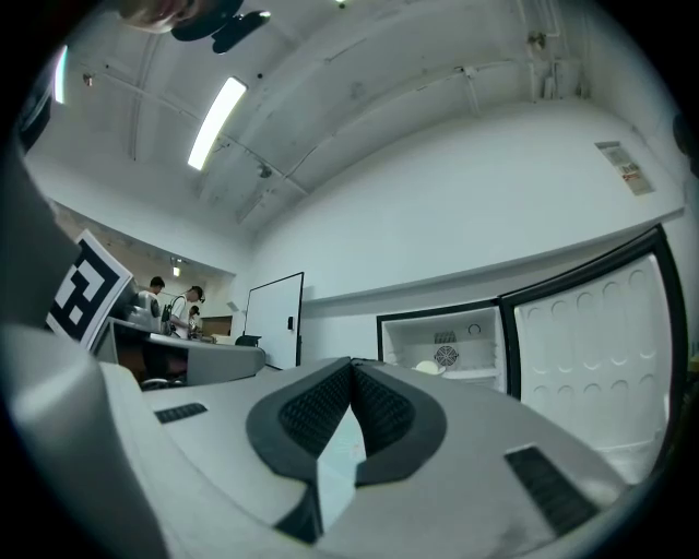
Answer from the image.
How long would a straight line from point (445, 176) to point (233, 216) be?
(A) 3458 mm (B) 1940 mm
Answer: A
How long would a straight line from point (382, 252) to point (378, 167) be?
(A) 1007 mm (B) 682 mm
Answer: A
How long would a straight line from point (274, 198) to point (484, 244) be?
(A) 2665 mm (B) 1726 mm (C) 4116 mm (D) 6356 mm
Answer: A
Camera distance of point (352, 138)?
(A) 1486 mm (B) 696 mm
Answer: A
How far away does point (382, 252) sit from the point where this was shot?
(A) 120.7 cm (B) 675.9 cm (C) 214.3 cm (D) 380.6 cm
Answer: A
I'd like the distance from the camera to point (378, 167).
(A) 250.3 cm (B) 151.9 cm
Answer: B
